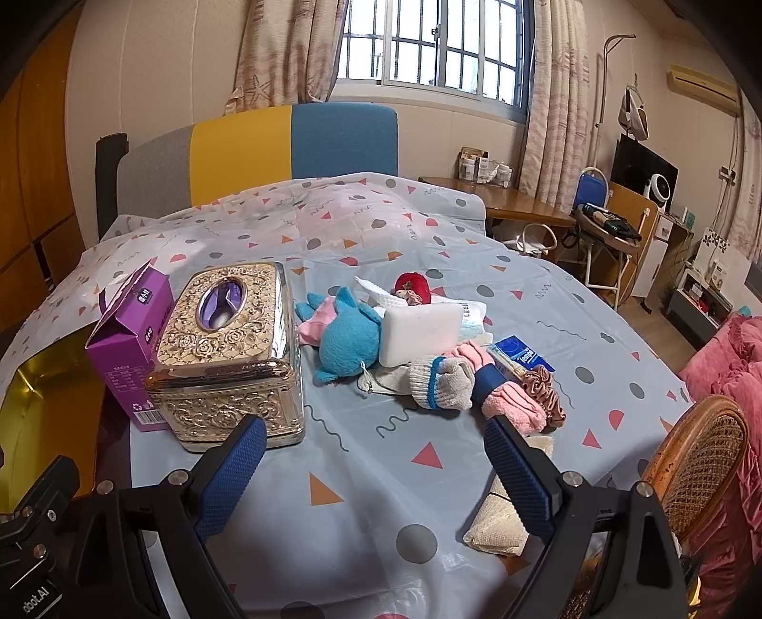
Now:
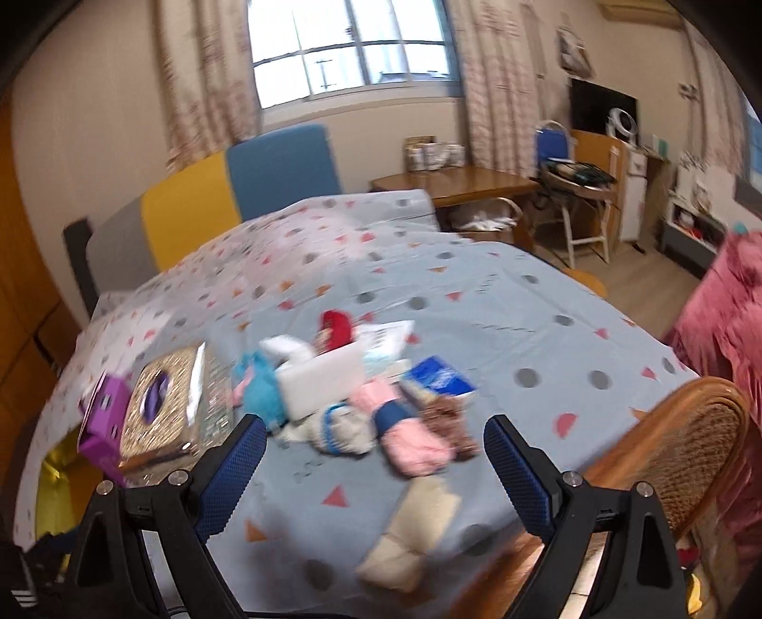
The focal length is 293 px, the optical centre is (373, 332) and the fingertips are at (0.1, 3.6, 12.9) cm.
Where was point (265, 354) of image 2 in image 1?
[353, 292]
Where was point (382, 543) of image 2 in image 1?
[489, 504]
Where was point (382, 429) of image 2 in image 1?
[484, 389]
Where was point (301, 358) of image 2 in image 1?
[398, 304]
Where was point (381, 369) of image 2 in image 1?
[470, 336]
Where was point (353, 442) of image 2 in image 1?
[459, 396]
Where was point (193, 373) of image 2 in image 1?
[276, 287]
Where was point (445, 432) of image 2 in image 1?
[543, 399]
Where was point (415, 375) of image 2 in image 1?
[501, 348]
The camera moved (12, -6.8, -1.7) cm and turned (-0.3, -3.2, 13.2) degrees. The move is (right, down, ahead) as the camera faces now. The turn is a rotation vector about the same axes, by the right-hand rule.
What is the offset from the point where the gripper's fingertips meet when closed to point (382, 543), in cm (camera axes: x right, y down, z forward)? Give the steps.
Same point in image 1: (489, 504)
Lens distortion: too large to triangulate
Estimated depth ≈ 19.8 cm
Right of the camera ≈ 0.7 cm
Down from the camera ≈ 17.5 cm
Offset = (right, down, depth) − fingertips = (0.7, 17.5, 19.8) − (0.1, 3.6, 12.9) = (0.6, 13.9, 6.9) cm
Between the fingers? no
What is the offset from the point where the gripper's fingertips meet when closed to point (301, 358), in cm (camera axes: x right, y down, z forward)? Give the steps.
Same point in image 1: (398, 304)
Lens distortion: small
Without the rotation = (398, 304) rotated by (0.3, 3.2, -13.2) degrees = (407, 295)
Disparity in x = 407 − 301 = 106 px
Pixels from centre = 407 − 373 = 34 px
Depth = (focal length × move right − pixels from centre × move ahead) / disparity = (293 × 12 − 34 × (-1.7)) / 106 = (3516 − (-57.8)) / 106 = 3573.8 / 106 = 33.7 cm
Right of the camera ≈ -8.5 cm
Down from the camera ≈ 3.0 cm
Offset = (right, down, depth) − fingertips = (-8.5, 3.0, 33.7) − (0.1, 3.6, 12.9) = (-8.6, -0.6, 20.8) cm
Between the fingers? no
